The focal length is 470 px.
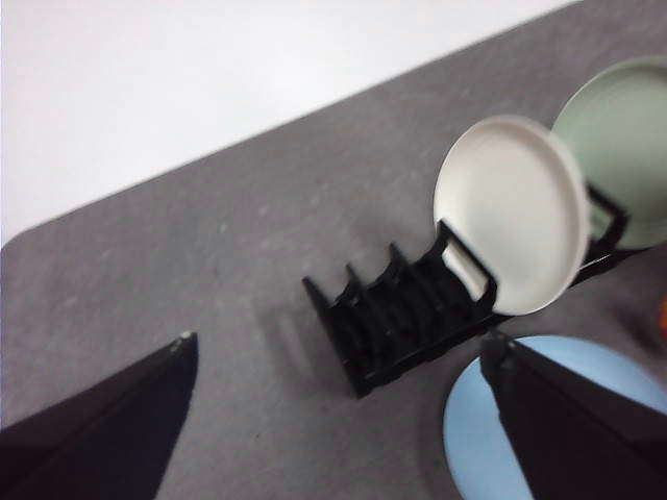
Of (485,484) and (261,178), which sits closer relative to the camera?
(485,484)

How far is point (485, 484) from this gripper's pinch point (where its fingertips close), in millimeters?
367

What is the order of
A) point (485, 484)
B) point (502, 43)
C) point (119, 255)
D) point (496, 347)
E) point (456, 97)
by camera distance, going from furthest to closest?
point (502, 43), point (456, 97), point (119, 255), point (485, 484), point (496, 347)

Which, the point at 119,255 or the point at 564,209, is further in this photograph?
the point at 119,255

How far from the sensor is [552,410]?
0.10 meters

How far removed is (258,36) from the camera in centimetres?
77.2

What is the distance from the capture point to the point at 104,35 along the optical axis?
693 millimetres

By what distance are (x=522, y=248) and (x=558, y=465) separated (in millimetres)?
411

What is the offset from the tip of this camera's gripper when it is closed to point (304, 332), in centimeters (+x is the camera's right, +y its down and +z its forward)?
(-4.5, 7.4, 44.6)

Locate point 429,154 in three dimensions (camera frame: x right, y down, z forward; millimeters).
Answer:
(138, -150, 739)

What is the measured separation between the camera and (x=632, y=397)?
432mm

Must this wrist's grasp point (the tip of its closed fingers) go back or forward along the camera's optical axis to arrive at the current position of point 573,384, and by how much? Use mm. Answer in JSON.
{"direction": "back", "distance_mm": 36}

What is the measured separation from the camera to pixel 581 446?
8.9 cm

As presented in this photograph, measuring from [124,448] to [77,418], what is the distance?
13mm

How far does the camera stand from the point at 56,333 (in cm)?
66.2

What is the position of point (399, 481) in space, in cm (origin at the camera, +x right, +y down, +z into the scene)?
(5.5, 21.9, 44.9)

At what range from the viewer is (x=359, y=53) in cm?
85.3

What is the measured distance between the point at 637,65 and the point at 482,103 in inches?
11.70

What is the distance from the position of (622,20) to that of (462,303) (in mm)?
674

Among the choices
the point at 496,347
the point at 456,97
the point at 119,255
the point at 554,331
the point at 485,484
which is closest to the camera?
the point at 496,347

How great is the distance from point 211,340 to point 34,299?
0.32 m

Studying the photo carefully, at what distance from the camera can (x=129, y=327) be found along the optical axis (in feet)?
2.10

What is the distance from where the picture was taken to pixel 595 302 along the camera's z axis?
0.52m

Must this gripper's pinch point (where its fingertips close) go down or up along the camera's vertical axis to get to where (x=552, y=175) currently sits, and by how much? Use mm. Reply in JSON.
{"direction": "up", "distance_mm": 97}

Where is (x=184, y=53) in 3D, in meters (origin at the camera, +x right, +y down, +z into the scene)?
(-0.246, -0.310, 0.748)

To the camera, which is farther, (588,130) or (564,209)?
(588,130)

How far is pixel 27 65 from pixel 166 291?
383 mm
